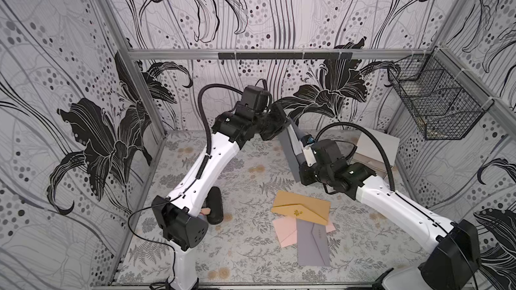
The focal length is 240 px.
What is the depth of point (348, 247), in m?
0.861
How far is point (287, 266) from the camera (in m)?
0.821
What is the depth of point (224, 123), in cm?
53.9
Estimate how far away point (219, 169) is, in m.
0.526
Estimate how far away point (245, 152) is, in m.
1.143
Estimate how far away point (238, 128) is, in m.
0.524
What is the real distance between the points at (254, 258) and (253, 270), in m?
0.038
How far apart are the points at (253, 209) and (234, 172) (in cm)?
20.7
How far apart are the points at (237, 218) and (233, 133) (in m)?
0.510
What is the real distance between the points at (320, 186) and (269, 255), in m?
0.358
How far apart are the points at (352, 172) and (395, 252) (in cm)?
48.3
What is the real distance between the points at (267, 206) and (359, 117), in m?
0.665
